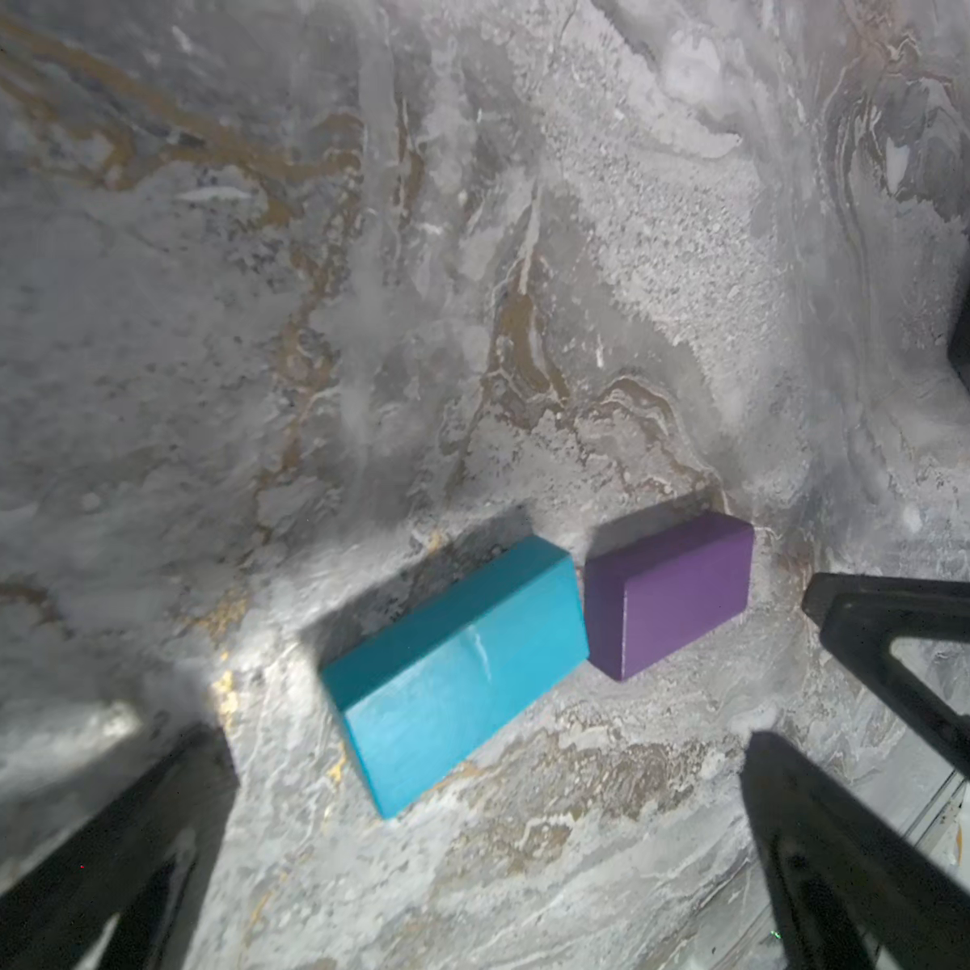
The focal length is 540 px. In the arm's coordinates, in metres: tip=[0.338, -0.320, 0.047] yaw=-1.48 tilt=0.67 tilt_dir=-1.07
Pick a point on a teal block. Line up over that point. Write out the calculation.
Teal block: pixel (441, 678)
Spot straight below the gripper: (431, 707)
Error right in the image ≈ 0.003 m
Error up in the image ≈ 0.006 m
Image right, in the arm's axes = (cos(yaw), sin(yaw)) = (cos(-1.48), sin(-1.48)) = (0.091, -0.996)
Image up, in the arm's axes = (-sin(yaw), cos(yaw)) = (0.996, 0.091)
Move = error right × image right + error up × image up = 0.003 × (0.091, -0.996) + 0.006 × (0.996, 0.091) = (0.006, -0.002) m
New position = tip + move = (0.338, -0.320) + (0.006, -0.002) = (0.344, -0.322) m
Length of the move = √(0.006² + (-0.002)²) = 0.006 m
Lined up before the move (within 0.02 m)? 0.006 < 0.02, so yes
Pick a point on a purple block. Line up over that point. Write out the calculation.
Purple block: pixel (668, 588)
Spot straight below the gripper: (431, 707)
Error right in the image ≈ 0.074 m
Error up in the image ≈ 0.005 m
Image right, in the arm's axes = (cos(yaw), sin(yaw)) = (cos(-1.48), sin(-1.48)) = (0.091, -0.996)
Image up, in the arm's axes = (-sin(yaw), cos(yaw)) = (0.996, 0.091)
Move = error right × image right + error up × image up = 0.074 × (0.091, -0.996) + 0.005 × (0.996, 0.091) = (0.012, -0.073) m
New position = tip + move = (0.338, -0.320) + (0.012, -0.073) = (0.350, -0.393) m
Length of the move = √(0.012² + (-0.073)²) = 0.074 m
Lined up before the move (within 0.02 m)? 0.074 ≥ 0.02, so no
